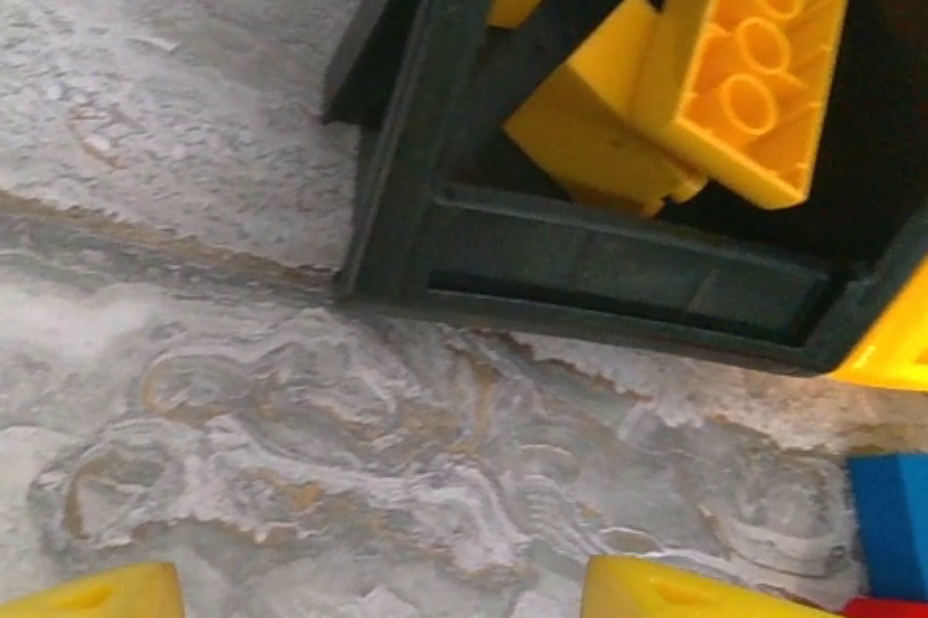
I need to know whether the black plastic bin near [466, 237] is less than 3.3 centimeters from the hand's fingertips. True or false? false
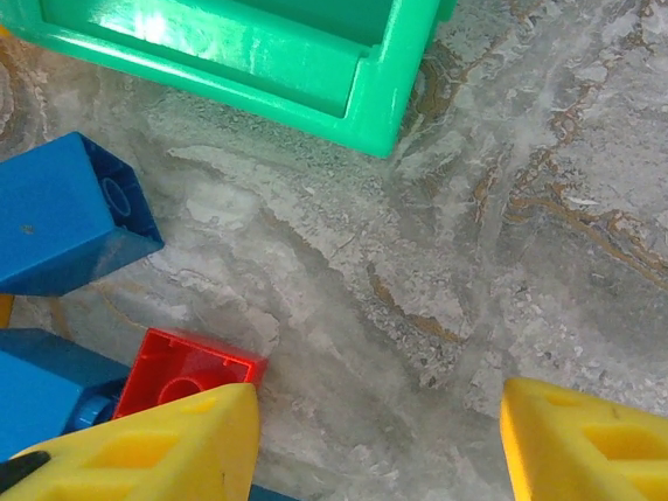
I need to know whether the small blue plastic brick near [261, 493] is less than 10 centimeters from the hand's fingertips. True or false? true
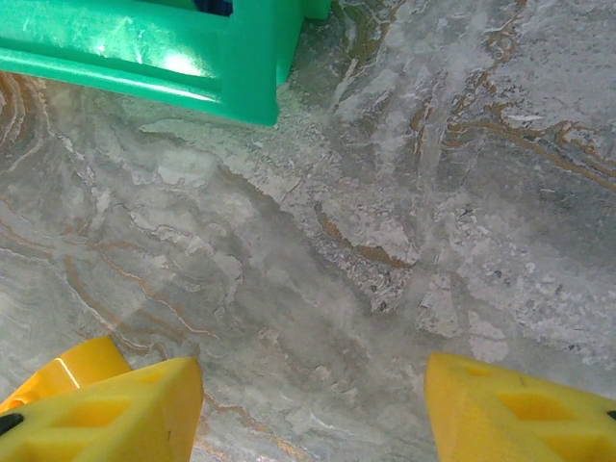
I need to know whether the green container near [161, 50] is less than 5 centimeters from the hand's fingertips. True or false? false
